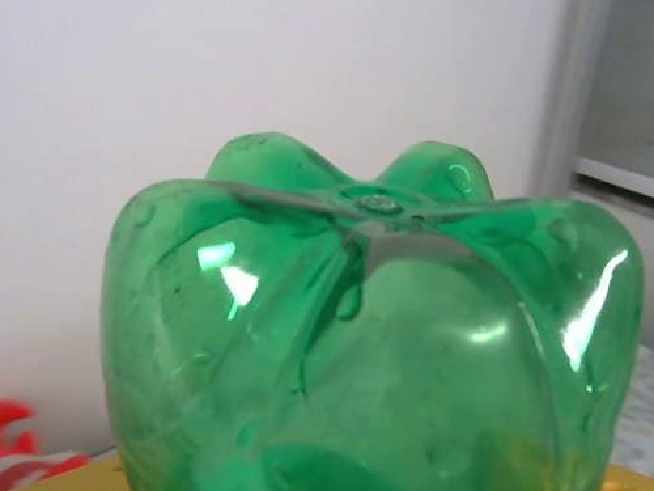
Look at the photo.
Input: What's the camera's distance to the surface at [641, 155] in cm? Answer in a sentence.
Output: The camera's distance to the surface at [641, 155] comes out to 82 centimetres.
Input: Estimate how far from the lens the surface at [92, 157] is. Report lengths in cm. Use a full sentence.
Output: The distance between the lens and the surface at [92, 157] is 53 centimetres.
Input: What distance separates the surface at [16, 7] from the camera in cm? Use a full sentence.
Output: The picture puts the surface at [16, 7] at a depth of 45 centimetres.
Input: Find which of the surface at [618, 456] and the surface at [425, 114] lies farther from the camera. Use a full sentence.
Output: Ranking the surface at [618, 456] and the surface at [425, 114] by depth, the farther comes out as the surface at [425, 114].
Input: Tell me whether the surface at [587, 7] is closer to the camera than the surface at [84, 81].
Output: Nope
Input: Quick check: how far is the surface at [641, 155] from the surface at [92, 157] in cm? Use a full sentence.
Output: From the surface at [641, 155] to the surface at [92, 157] it is 80 centimetres.
